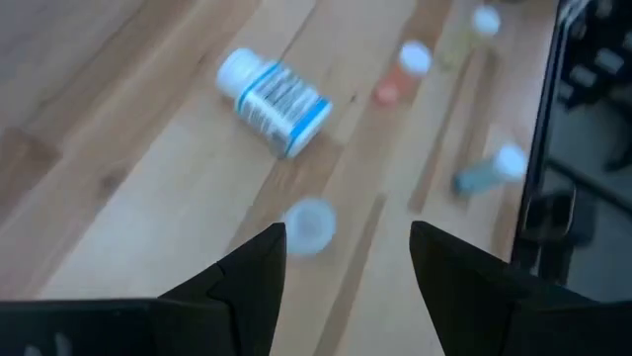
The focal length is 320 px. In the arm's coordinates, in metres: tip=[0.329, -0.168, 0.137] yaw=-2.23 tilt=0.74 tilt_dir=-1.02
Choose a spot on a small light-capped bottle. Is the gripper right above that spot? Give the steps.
Small light-capped bottle: pixel (308, 226)
Spot straight below the gripper: (274, 267)
Gap right in the image ≈ 0.010 m
Gap up in the image ≈ 0.020 m
Image right, in the arm's axes = (cos(yaw), sin(yaw)) = (cos(-2.23), sin(-2.23)) = (-0.612, -0.790)
Image up, in the arm's axes = (-sin(yaw), cos(yaw)) = (0.790, -0.612)
Move = gap right × image right + gap up × image up = 0.010 × (-0.612, -0.790) + 0.020 × (0.790, -0.612) = (0.010, -0.020) m
New position = tip + move = (0.329, -0.168) + (0.010, -0.020) = (0.339, -0.188) m
Length of the move = √(0.010² + (-0.020)²) = 0.022 m
Lined up (within 0.02 m)? 0.022 ≥ 0.02, so no
